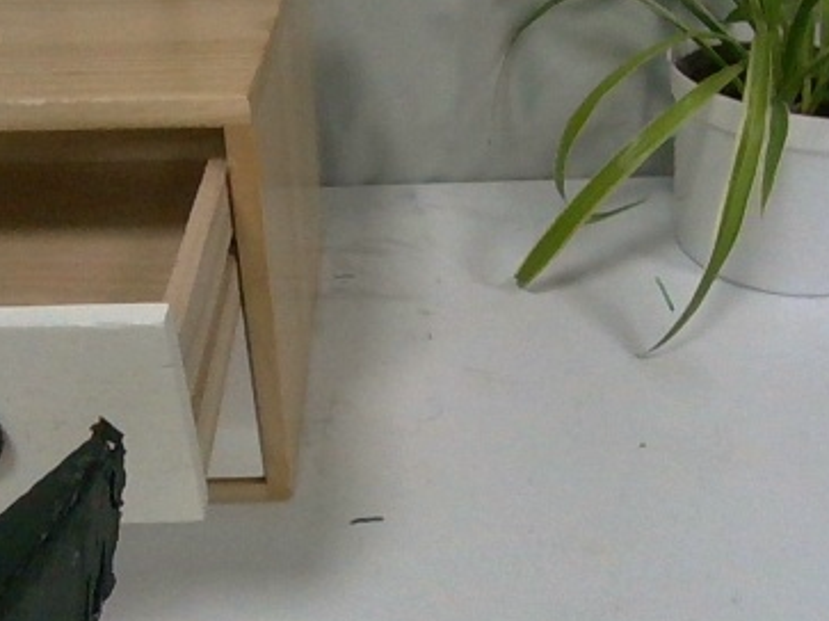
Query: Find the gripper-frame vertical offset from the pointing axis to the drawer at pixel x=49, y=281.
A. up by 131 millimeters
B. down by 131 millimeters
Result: B
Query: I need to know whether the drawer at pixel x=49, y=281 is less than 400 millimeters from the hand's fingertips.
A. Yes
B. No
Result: A
